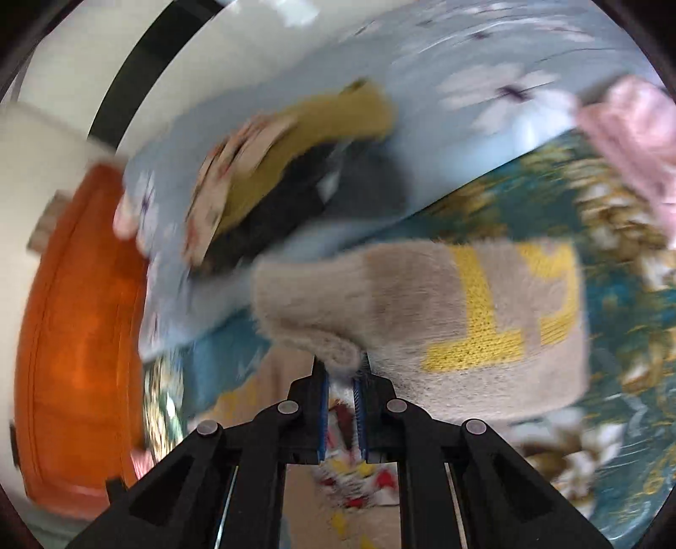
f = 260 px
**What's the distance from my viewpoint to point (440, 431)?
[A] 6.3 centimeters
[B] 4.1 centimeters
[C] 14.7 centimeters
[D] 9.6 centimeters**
A

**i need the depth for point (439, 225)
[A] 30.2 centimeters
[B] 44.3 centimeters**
A

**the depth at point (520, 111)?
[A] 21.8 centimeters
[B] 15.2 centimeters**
A

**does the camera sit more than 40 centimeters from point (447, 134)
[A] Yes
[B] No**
B

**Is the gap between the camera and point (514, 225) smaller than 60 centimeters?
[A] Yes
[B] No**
A

